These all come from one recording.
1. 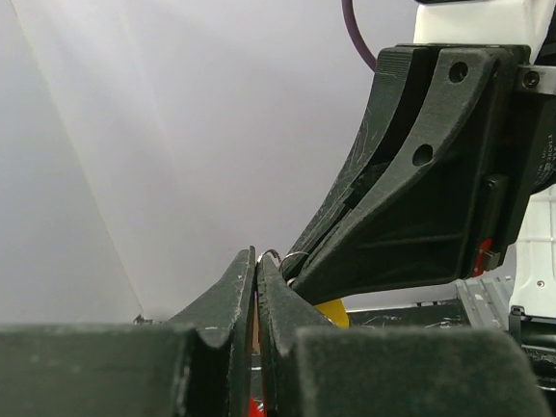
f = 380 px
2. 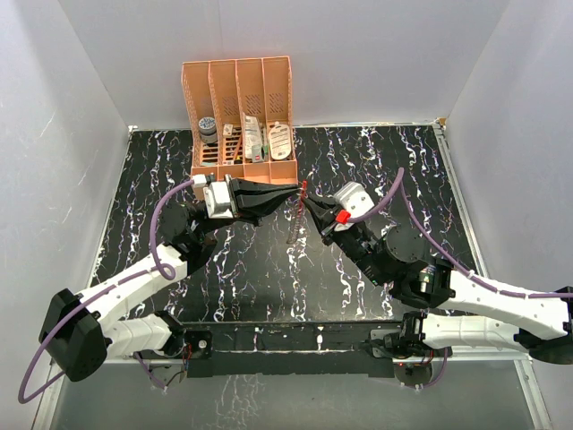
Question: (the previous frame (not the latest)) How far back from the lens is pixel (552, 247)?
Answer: 17.1in

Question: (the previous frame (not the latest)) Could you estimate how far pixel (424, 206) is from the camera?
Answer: 6.6in

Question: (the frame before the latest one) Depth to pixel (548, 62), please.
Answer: 7.7in

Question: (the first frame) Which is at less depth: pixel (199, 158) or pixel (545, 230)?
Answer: pixel (545, 230)

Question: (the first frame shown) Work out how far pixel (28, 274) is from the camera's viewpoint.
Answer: 26.7in

